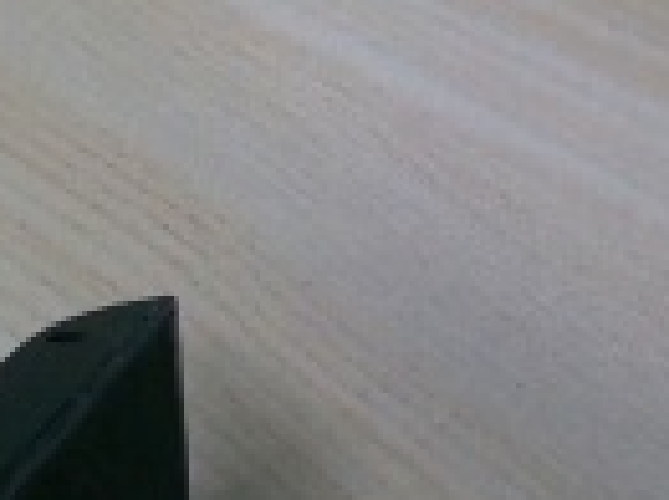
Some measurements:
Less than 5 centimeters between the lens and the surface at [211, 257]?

no

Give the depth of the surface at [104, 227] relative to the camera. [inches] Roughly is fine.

~5 inches

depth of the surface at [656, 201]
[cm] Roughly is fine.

~12 centimeters

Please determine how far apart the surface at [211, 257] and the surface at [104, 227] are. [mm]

~13 millimeters

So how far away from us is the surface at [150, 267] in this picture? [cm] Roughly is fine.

~12 centimeters

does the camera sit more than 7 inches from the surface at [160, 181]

no

